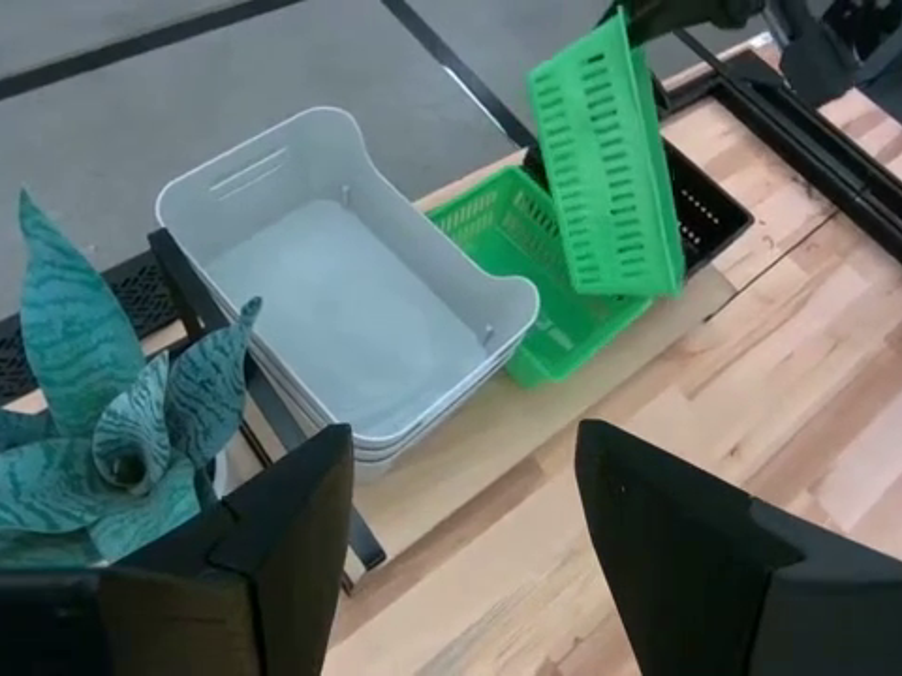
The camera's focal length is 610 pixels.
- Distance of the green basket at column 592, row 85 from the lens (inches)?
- From the lens, the green basket at column 592, row 85 is about 13.7 inches away.
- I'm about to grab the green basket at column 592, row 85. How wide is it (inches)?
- The breadth of the green basket at column 592, row 85 is about 2.7 inches.
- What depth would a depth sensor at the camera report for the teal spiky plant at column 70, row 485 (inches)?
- The camera is separated from the teal spiky plant at column 70, row 485 by 11.6 inches.
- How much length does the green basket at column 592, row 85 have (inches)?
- The object referred to as the green basket at column 592, row 85 is roughly 6.0 inches long.
